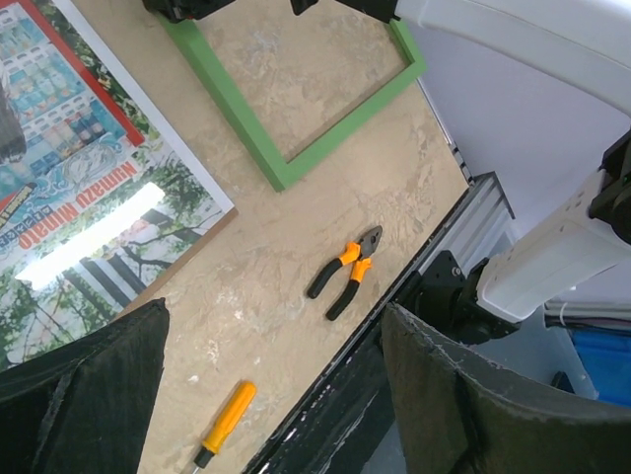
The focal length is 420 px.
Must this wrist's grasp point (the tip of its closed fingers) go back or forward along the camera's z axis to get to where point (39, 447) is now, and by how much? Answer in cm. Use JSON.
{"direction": "back", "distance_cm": 7.7}

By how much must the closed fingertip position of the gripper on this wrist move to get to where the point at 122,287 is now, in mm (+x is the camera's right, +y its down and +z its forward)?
(-158, 20, 221)

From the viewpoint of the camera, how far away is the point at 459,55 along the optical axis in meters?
0.66

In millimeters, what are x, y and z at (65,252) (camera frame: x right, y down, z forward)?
(-210, 13, 345)

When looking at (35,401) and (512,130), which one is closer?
(35,401)

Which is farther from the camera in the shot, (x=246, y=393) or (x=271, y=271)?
(x=271, y=271)

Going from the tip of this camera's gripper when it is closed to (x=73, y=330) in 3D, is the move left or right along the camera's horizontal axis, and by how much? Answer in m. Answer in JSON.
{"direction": "left", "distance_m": 0.188}

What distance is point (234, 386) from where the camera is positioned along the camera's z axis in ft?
1.40

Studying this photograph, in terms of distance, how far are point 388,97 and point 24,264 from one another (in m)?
0.48

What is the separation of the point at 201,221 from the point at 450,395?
1.205ft

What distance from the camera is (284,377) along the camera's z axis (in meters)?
0.46

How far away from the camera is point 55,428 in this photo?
75 millimetres

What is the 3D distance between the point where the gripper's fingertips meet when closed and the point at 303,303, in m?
0.35

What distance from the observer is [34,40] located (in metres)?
0.35

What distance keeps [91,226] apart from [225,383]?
199 millimetres

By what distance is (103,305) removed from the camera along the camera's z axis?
358 millimetres

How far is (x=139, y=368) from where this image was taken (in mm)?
116

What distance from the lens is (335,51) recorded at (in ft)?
1.85

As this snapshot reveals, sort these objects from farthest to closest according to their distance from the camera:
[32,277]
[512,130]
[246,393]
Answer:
1. [512,130]
2. [246,393]
3. [32,277]

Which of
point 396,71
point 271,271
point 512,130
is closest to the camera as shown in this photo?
point 271,271

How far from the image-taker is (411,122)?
2.108ft

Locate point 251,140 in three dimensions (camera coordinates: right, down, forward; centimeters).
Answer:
(-6.9, -10.3, 45.3)

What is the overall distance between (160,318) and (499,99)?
2.206 ft

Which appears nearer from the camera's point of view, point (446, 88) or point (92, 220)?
point (92, 220)

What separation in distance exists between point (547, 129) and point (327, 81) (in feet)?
1.15

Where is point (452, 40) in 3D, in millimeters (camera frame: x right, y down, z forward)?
(208, -299, 654)

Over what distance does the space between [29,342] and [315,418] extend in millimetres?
305
